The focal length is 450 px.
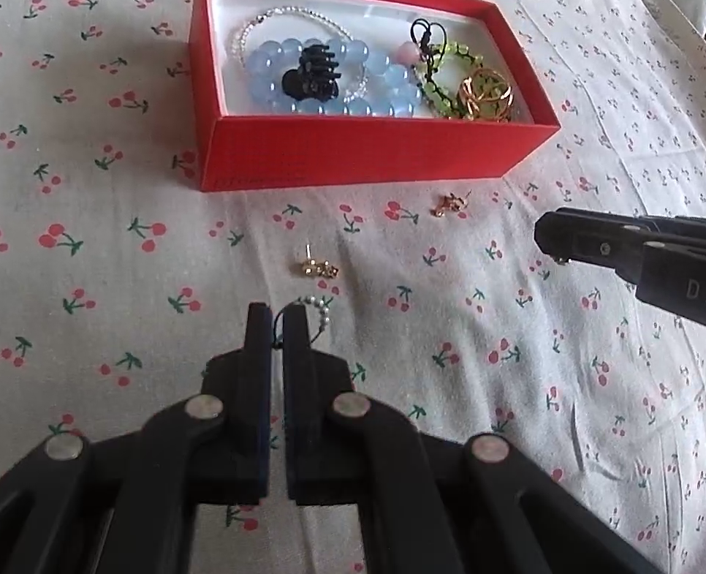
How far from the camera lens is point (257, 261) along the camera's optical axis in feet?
0.592

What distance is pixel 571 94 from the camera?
1.026 ft

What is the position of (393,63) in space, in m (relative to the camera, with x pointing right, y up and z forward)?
(0.023, 0.109, 0.203)

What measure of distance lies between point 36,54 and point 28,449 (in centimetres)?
19.2

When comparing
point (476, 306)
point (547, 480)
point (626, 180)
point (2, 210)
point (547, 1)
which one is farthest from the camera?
point (547, 1)

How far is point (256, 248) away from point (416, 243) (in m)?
0.077

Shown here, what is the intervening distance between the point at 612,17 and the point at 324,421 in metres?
0.588

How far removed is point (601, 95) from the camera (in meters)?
0.335

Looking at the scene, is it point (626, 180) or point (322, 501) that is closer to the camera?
point (322, 501)

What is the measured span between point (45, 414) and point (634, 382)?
11.61 inches

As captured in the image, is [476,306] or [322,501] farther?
[476,306]

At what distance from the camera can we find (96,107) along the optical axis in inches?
6.65

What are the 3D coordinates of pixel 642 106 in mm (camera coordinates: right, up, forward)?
(311, 164, 370)

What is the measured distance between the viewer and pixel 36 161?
15.0 centimetres

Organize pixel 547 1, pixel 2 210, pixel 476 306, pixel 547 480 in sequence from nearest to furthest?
pixel 547 480, pixel 2 210, pixel 476 306, pixel 547 1

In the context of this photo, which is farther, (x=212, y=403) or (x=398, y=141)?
(x=398, y=141)

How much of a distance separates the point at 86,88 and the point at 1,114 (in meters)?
0.045

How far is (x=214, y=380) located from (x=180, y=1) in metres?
0.227

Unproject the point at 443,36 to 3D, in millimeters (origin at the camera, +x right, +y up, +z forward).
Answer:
(55, 135, 220)

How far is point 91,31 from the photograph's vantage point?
7.06 inches

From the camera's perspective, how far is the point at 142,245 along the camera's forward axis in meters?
0.160

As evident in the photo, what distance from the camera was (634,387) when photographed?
229mm

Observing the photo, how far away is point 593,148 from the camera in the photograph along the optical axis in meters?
0.300
